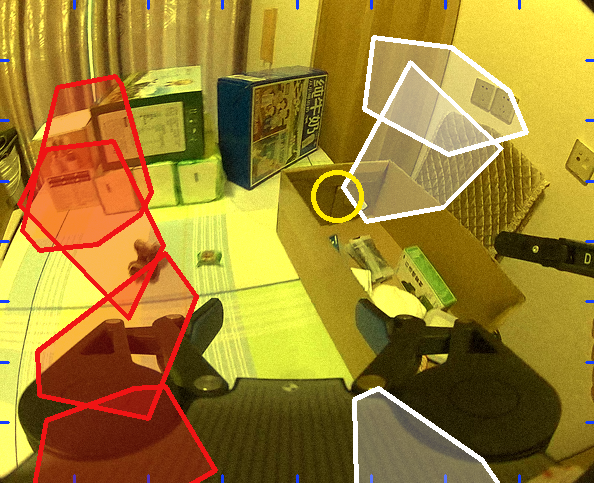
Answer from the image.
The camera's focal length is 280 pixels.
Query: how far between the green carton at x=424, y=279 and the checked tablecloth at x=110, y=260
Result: 50.1 cm
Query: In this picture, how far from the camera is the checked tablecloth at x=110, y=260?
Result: 39.4 cm
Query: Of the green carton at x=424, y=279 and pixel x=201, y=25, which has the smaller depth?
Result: The green carton at x=424, y=279
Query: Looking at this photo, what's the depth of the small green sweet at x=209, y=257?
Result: 41.9 cm
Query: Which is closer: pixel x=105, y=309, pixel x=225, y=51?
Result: Pixel x=105, y=309
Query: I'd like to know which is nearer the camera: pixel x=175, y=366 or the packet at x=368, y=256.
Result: Pixel x=175, y=366
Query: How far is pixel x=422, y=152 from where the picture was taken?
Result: 95.0 cm
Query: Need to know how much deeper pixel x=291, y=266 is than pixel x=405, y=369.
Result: 37.6 cm
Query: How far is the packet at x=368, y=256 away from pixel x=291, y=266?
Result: 12.5 cm
